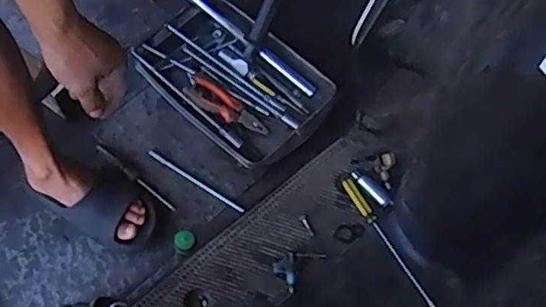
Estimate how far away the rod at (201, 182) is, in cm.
105.3
